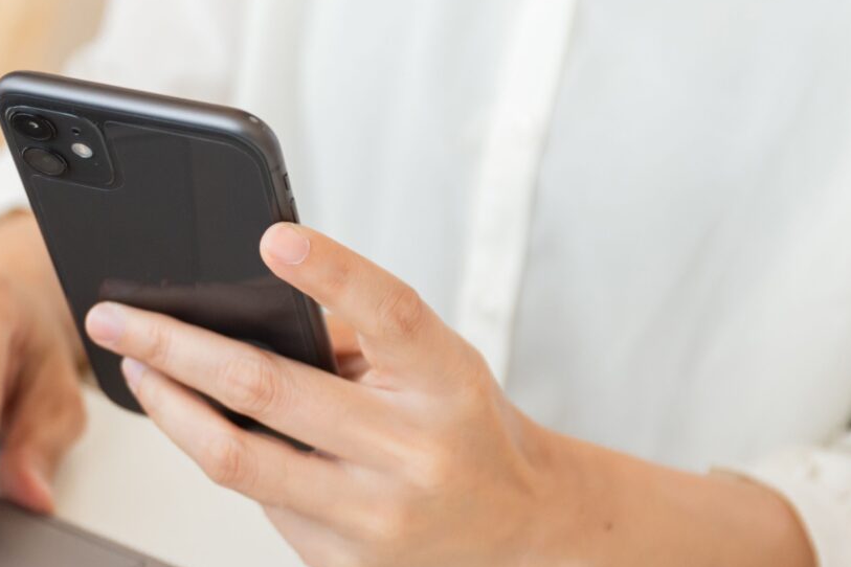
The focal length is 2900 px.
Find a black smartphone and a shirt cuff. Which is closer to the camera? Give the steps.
Black smartphone: at (156, 213), depth ≈ 82.8 cm
Shirt cuff: at (827, 562), depth ≈ 97.0 cm
Comparison: 82.8 < 97.0
Answer: black smartphone
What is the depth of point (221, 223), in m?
0.82
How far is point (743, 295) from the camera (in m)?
1.15
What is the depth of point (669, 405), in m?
1.19
